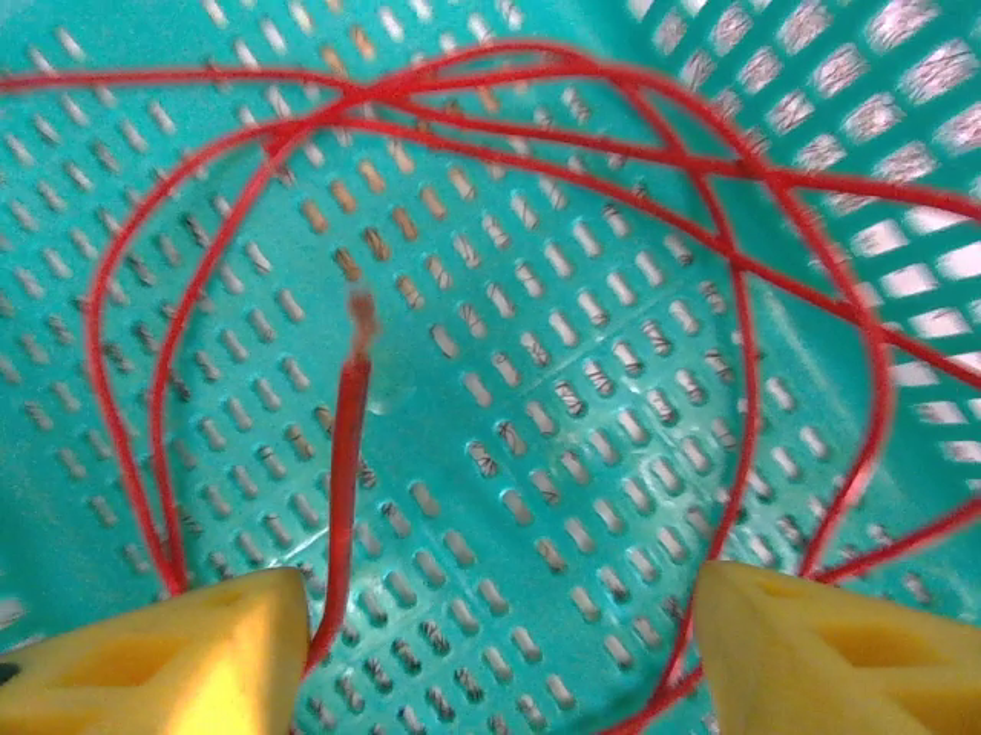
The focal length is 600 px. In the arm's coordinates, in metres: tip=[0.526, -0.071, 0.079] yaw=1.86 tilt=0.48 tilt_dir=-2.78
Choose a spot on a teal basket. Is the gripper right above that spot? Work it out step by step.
Teal basket: at (549, 463)
Spot straight below the gripper: (508, 517)
Offset right in the picture ≈ 0.011 m
Offset up in the picture ≈ 0.013 m
Picture right, in the arm's axes = (cos(yaw), sin(yaw)) = (cos(1.86), sin(1.86)) = (-0.285, 0.958)
Picture up, in the arm's axes = (-sin(yaw), cos(yaw)) = (-0.958, -0.285)
Move = offset right · picture right + offset up · picture up = 0.011 · (-0.285, 0.958) + 0.013 · (-0.958, -0.285) = (-0.016, 0.007) m
Goal = tip + move = (0.526, -0.071) + (-0.016, 0.007) = (0.510, -0.064) m
Distance to move = √((-0.016)² + 0.007²) = 0.017 m
Lined up (within 0.02 m)? 0.017 < 0.02, so yes
